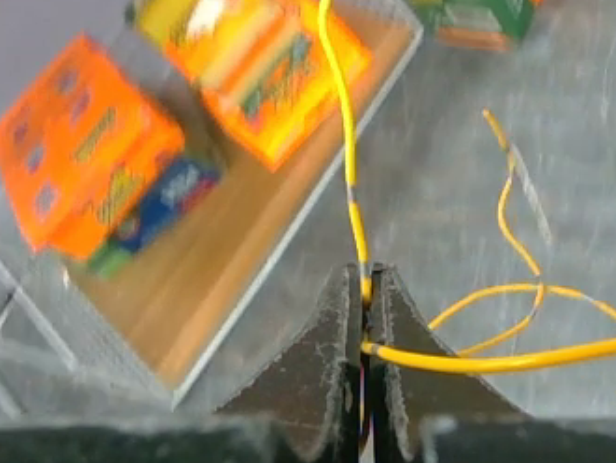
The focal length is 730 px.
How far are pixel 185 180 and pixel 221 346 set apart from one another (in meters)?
0.118

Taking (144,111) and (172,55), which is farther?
(172,55)

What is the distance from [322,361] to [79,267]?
49.4 cm

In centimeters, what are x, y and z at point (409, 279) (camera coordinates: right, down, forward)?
(6.0, 2.8, 42.8)

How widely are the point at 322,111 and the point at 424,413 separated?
1.427 ft

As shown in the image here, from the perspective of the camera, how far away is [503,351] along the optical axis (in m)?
0.378

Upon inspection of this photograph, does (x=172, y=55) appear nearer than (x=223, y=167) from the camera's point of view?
Yes

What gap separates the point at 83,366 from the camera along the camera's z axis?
449mm

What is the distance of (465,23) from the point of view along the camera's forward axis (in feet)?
1.483

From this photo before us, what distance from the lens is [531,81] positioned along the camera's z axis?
433 mm

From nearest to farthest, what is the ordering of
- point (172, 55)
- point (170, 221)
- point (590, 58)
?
point (590, 58) < point (172, 55) < point (170, 221)

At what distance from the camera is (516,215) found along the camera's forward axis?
40.4 centimetres

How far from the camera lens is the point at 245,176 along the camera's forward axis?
1.713 ft

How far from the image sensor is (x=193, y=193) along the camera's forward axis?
531mm

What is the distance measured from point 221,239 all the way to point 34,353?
0.200 meters

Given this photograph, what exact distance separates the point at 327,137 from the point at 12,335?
0.322 meters

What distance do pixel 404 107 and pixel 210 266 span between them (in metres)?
0.170

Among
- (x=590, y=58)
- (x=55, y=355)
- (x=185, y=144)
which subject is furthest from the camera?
(x=55, y=355)

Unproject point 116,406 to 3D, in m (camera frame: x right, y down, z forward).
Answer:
(-0.131, 0.120, 0.524)

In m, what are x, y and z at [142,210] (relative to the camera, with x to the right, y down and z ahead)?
(-0.114, -0.016, 0.523)

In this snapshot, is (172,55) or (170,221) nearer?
(172,55)

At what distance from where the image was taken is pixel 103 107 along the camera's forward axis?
0.466m

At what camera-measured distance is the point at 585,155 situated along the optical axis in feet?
1.290
